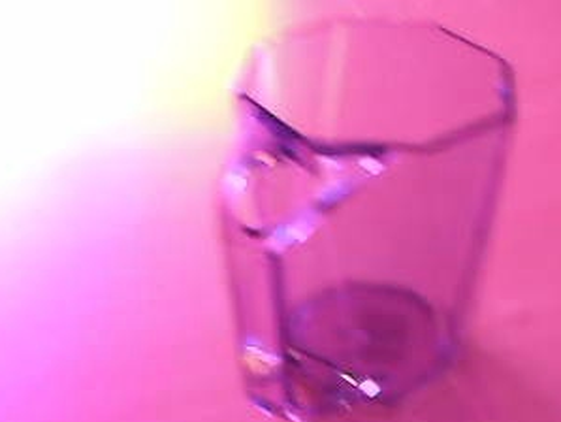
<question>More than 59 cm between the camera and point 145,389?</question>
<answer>No.</answer>
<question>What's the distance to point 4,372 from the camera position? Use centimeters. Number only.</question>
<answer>29.8</answer>
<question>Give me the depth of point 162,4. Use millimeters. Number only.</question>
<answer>547</answer>
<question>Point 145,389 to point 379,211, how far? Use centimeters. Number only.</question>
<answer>11.6</answer>
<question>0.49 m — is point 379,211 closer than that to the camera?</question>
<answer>Yes.</answer>
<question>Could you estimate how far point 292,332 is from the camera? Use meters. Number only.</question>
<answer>0.226</answer>
